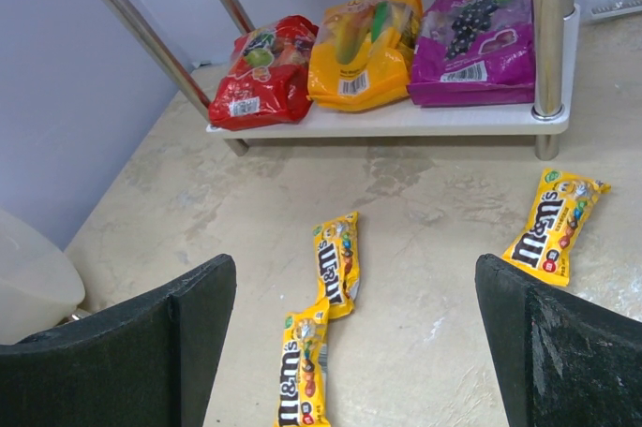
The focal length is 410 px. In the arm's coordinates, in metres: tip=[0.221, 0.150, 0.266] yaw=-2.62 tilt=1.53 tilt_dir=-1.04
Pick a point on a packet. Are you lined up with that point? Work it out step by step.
Packet: pixel (569, 193)
Spot straight below the gripper: (466, 408)
Error right in the image ≈ 0.130 m
Error up in the image ≈ 0.174 m
Image right, in the arm's axes = (cos(yaw), sin(yaw)) = (cos(-2.62), sin(-2.62)) = (-0.867, -0.498)
Image up, in the arm's axes = (-sin(yaw), cos(yaw)) = (0.498, -0.867)
Move = error right × image right + error up × image up = 0.130 × (-0.867, -0.498) + 0.174 × (0.498, -0.867) = (-0.026, -0.216) m
Goal = tip + move = (0.221, 0.150) + (-0.026, -0.216) = (0.195, -0.066) m
Distance to move = √((-0.026)² + (-0.216)²) = 0.218 m
Lined up (within 0.02 m)? 0.218 ≥ 0.02, so no
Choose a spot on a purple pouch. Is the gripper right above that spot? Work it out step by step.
Purple pouch: pixel (472, 69)
Spot straight below the gripper: (466, 408)
Error right in the image ≈ 0.070 m
Error up in the image ≈ 0.294 m
Image right, in the arm's axes = (cos(yaw), sin(yaw)) = (cos(-2.62), sin(-2.62)) = (-0.867, -0.498)
Image up, in the arm's axes = (-sin(yaw), cos(yaw)) = (0.498, -0.867)
Move = error right × image right + error up × image up = 0.070 × (-0.867, -0.498) + 0.294 × (0.498, -0.867) = (0.086, -0.290) m
Goal = tip + move = (0.221, 0.150) + (0.086, -0.290) = (0.307, -0.140) m
Distance to move = √(0.086² + (-0.290)²) = 0.302 m
Lined up (within 0.02 m)? 0.302 ≥ 0.02, so no
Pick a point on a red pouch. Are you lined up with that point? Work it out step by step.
Red pouch: pixel (262, 92)
Spot straight below the gripper: (466, 408)
Error right in the image ≈ -0.186 m
Error up in the image ≈ 0.371 m
Image right, in the arm's axes = (cos(yaw), sin(yaw)) = (cos(-2.62), sin(-2.62)) = (-0.867, -0.498)
Image up, in the arm's axes = (-sin(yaw), cos(yaw)) = (0.498, -0.867)
Move = error right × image right + error up × image up = -0.186 × (-0.867, -0.498) + 0.371 × (0.498, -0.867) = (0.346, -0.229) m
Goal = tip + move = (0.221, 0.150) + (0.346, -0.229) = (0.567, -0.079) m
Distance to move = √(0.346² + (-0.229)²) = 0.415 m
Lined up (within 0.02 m)? 0.415 ≥ 0.02, so no
